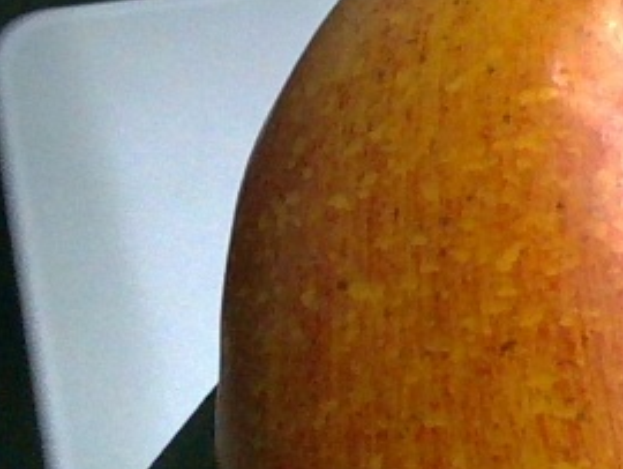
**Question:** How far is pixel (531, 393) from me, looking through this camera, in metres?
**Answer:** 0.06 metres

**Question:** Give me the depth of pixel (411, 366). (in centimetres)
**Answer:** 6 centimetres

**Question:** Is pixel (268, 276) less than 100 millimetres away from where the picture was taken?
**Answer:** Yes

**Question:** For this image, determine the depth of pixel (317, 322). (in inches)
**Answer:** 3 inches

